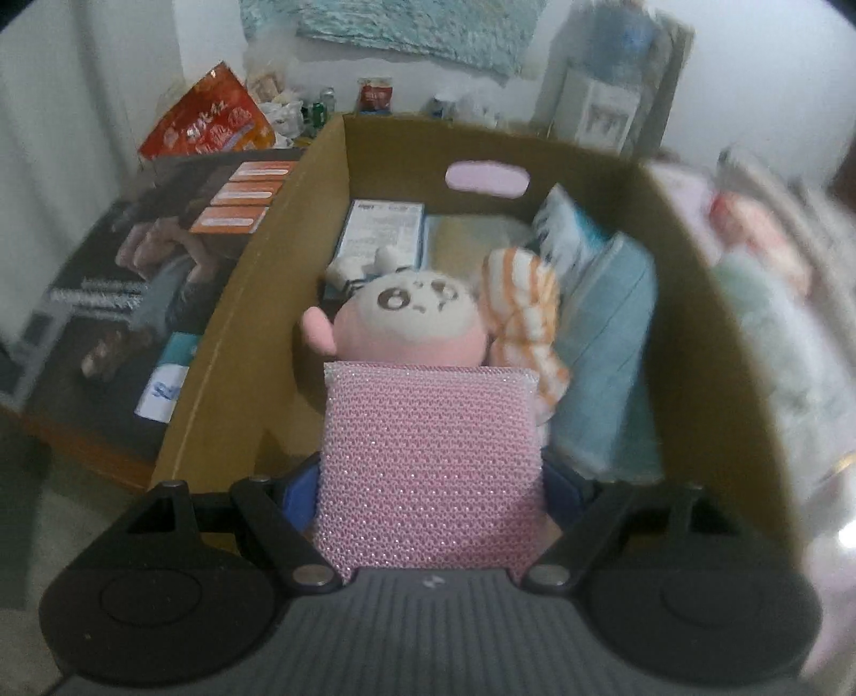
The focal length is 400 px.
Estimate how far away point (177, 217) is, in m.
0.469
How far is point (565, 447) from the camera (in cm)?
24.2
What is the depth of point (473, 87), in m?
1.516
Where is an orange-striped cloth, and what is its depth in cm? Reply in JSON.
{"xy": [527, 315], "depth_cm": 24.4}
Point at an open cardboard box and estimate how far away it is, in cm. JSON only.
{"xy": [252, 299], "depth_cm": 19.1}
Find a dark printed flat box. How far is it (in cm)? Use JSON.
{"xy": [139, 299], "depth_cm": 38.2}
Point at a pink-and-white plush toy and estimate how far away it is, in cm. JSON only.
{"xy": [406, 315], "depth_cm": 22.8}
